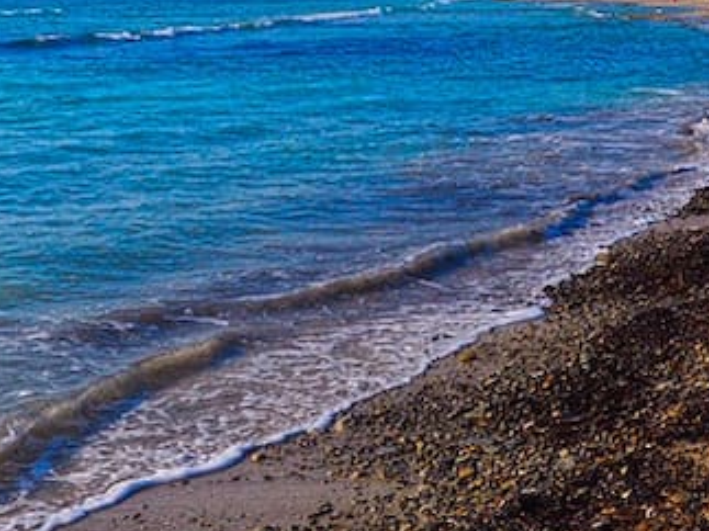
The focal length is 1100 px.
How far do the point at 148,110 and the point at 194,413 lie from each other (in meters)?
18.9

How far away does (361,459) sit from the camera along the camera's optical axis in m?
6.83

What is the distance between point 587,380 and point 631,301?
2.08 metres

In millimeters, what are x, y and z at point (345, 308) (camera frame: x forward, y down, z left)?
(10176, 378, 67)

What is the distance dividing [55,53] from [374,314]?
4075 centimetres

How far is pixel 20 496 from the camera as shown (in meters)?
6.75

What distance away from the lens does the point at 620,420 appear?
266 inches

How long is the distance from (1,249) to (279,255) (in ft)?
9.95

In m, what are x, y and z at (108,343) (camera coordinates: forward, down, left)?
(9.35, 0.62, 1.99)

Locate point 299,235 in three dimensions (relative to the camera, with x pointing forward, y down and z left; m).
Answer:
(12.88, -0.35, 0.62)

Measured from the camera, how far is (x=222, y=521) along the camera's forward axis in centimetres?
620

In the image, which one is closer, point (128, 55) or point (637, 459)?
point (637, 459)

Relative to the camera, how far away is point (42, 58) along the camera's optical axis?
4483cm

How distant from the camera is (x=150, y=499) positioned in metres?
6.58

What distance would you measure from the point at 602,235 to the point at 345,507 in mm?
6945

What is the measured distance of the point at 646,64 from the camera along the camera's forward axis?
123ft

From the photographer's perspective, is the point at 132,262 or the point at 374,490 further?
the point at 132,262

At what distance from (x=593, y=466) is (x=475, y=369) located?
2.19 meters

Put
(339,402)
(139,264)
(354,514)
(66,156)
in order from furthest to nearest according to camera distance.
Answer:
1. (66,156)
2. (139,264)
3. (339,402)
4. (354,514)

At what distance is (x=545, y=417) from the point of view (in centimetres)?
701

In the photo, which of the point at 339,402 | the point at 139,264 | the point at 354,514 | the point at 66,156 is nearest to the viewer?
the point at 354,514

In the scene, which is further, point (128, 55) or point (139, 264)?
point (128, 55)

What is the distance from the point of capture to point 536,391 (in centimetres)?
751
